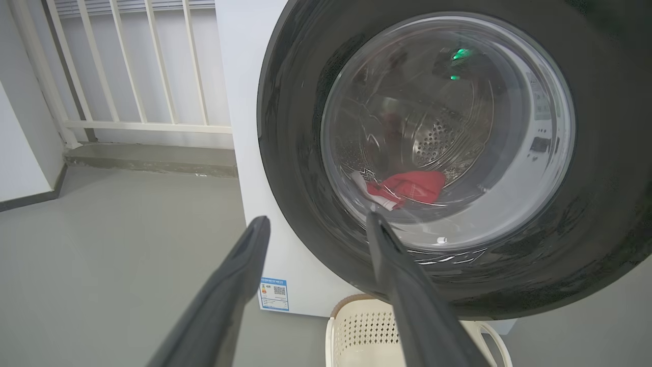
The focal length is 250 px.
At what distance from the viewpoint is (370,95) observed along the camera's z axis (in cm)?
37.8

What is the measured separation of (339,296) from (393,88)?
418mm

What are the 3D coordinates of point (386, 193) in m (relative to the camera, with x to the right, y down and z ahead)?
(0.115, 0.033, 0.460)

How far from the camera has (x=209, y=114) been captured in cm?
111.8

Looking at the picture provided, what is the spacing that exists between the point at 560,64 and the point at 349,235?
1.140 feet

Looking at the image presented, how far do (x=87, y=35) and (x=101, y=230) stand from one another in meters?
0.821

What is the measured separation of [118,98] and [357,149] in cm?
125.5

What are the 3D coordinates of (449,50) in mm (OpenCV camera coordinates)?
(164, -165, 325)

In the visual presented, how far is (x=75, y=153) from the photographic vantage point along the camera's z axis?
1.236 metres

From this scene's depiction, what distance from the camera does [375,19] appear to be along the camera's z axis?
0.948 ft

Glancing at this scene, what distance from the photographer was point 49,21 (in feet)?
3.240

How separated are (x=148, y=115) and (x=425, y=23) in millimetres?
1274

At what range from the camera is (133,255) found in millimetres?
743

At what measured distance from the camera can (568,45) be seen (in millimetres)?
257

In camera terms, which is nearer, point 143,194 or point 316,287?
point 316,287

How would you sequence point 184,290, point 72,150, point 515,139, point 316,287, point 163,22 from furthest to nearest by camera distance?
point 72,150 → point 163,22 → point 184,290 → point 316,287 → point 515,139

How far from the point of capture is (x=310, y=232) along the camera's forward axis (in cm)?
41.3

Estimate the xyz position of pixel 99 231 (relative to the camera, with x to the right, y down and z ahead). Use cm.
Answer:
(-76.3, 18.8, 83.1)

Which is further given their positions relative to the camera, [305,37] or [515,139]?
[515,139]

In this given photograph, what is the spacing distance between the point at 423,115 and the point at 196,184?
1.044 metres

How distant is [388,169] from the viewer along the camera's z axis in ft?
1.522

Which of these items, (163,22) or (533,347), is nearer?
(533,347)

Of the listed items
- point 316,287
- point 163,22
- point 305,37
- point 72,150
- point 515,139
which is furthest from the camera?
point 72,150
